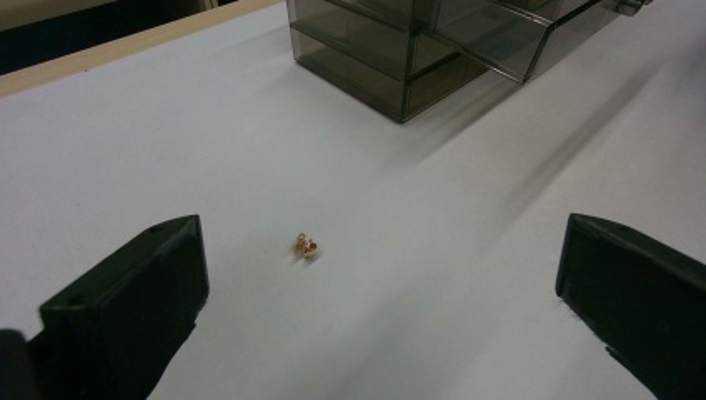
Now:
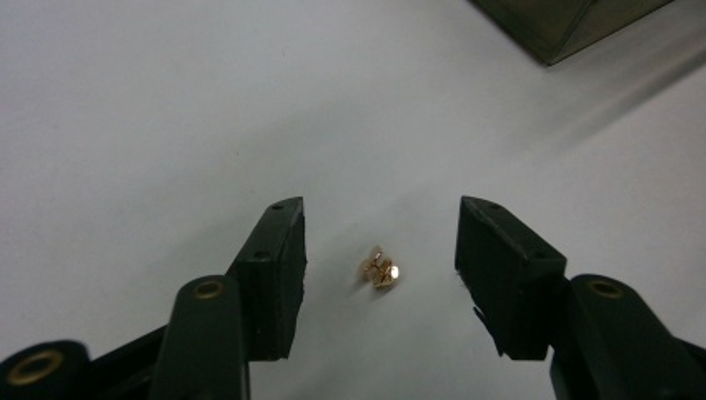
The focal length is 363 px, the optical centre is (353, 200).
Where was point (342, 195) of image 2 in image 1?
[278, 212]
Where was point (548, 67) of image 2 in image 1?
[402, 124]
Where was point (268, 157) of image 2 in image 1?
[228, 199]
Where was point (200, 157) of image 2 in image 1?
[182, 206]
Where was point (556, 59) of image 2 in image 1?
[406, 118]
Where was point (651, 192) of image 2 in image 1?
[470, 180]
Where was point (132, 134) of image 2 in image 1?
[133, 200]
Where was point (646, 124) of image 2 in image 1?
[463, 145]
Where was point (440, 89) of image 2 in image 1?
[335, 145]
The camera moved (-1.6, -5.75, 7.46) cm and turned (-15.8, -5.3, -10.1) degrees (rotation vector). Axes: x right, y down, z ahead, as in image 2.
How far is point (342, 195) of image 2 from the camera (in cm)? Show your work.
In image 1: (278, 212)
Lens distortion: small
Corrected for the turn = (278, 212) rotated by (15.8, 5.3, 10.1) degrees = (319, 100)
Disparity in y = 100 - 195 = -95 px
Pixels from centre = 100 - 200 = -100 px
Depth = (focal length * move down - pixels from centre * move ahead) / disparity = (363 * (-5.75) - (-100) * 7.46) / (-95) = (-2087.25 - (-746)) / (-95) = -1341.25 / (-95) = 14.1 cm
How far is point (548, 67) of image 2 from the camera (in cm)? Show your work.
In image 1: (402, 124)
Lens distortion: small
Corrected for the turn = (402, 124) rotated by (15.8, 5.3, 10.1) degrees = (467, 22)
Disparity in x = 467 - 548 = -81 px
Pixels from centre = 467 - 353 = 114 px
Depth = (focal length * move right - pixels from centre * move ahead) / disparity = (363 * (-1.6) - 114 * 7.46) / (-81) = (-580.8 - 850.44) / (-81) = -1431.24 / (-81) = 17.7 cm
